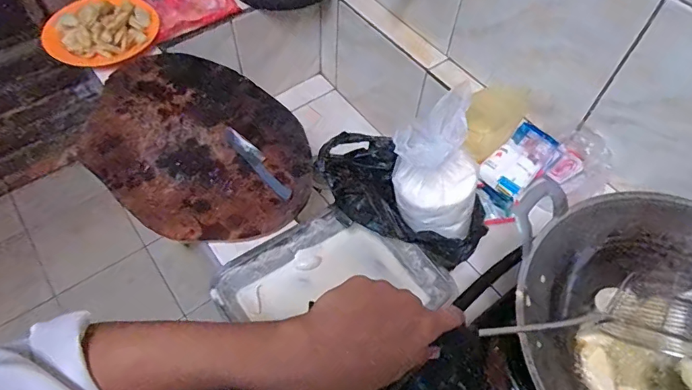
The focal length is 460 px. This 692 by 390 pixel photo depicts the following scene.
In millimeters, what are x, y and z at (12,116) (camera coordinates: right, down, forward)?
(-1055, -250, 1449)

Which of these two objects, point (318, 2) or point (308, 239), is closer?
point (308, 239)

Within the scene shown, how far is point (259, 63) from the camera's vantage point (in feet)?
3.777

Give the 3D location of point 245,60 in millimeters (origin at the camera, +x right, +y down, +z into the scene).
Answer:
(-246, -328, 1117)

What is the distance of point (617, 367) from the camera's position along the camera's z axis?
454 mm

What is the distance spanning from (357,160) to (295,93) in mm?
676

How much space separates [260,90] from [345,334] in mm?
636

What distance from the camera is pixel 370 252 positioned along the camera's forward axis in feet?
2.281

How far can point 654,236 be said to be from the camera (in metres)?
0.493

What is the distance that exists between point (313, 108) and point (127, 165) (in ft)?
2.061

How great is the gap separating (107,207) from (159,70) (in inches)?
36.80

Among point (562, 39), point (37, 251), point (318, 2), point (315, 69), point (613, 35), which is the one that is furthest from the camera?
point (37, 251)

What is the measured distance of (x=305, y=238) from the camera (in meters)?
0.671

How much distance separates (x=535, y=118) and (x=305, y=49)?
63.5 cm

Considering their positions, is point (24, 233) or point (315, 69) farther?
point (24, 233)

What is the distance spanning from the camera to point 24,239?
1585 millimetres

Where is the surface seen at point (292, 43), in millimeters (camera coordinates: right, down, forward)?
(-135, -382, 1158)

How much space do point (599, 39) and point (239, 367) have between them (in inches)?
26.55

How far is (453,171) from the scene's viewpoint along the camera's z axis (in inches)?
23.82

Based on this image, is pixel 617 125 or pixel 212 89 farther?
pixel 212 89

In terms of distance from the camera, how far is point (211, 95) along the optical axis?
83.0 cm

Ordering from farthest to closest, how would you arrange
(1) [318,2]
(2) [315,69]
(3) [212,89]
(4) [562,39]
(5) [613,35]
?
1. (2) [315,69]
2. (1) [318,2]
3. (3) [212,89]
4. (4) [562,39]
5. (5) [613,35]

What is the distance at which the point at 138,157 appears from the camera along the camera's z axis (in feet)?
2.456
